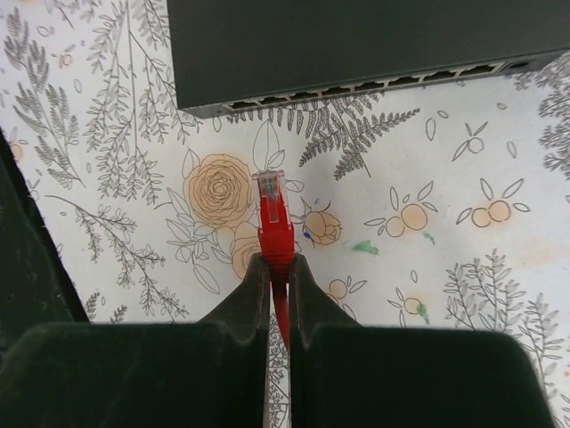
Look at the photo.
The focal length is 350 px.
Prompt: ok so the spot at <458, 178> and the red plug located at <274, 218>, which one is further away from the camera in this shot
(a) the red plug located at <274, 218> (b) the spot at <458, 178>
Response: b

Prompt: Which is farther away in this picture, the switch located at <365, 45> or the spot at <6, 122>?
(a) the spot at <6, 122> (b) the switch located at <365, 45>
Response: a

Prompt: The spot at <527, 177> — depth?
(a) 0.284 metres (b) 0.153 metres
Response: b

